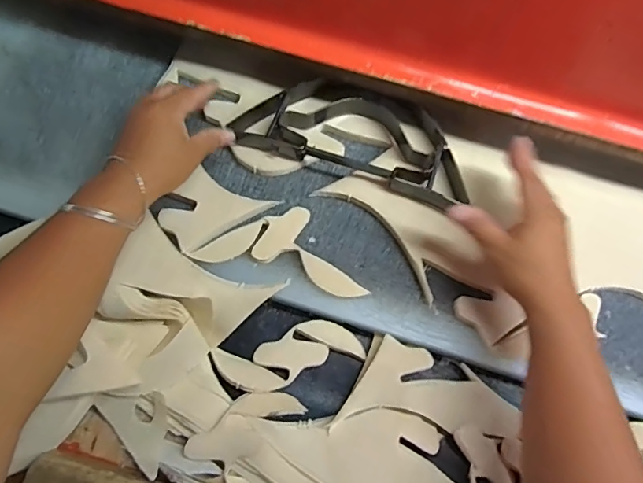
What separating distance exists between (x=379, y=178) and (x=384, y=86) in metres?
0.096

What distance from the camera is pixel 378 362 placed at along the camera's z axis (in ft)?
1.556

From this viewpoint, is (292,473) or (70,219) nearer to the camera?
(70,219)

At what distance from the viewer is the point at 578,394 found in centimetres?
35.6

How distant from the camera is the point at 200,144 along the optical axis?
0.448 meters

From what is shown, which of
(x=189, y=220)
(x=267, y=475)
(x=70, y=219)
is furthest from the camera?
(x=189, y=220)

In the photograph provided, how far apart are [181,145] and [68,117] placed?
0.658 feet

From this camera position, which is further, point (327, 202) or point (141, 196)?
point (327, 202)

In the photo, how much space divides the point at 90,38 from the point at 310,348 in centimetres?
45.2

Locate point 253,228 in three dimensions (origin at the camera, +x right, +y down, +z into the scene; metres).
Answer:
(-0.071, -0.014, 0.496)

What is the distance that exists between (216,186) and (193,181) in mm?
26

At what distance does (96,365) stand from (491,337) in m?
0.377

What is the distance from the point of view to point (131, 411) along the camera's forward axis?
45.4cm

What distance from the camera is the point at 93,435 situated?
0.451 meters

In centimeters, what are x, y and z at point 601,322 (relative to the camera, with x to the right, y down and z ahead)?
(29.3, 8.4, 49.5)

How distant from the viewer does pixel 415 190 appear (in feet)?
1.632

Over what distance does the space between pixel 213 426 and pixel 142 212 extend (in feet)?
0.682

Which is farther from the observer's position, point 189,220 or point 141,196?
point 189,220

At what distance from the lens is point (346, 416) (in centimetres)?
45.8

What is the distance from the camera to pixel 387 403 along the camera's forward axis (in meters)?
0.462

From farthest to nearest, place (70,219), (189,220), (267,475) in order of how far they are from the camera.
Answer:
(189,220) > (267,475) > (70,219)

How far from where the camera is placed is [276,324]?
1.691 feet

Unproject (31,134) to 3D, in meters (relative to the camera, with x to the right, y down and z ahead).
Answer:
(-0.325, -0.120, 0.527)
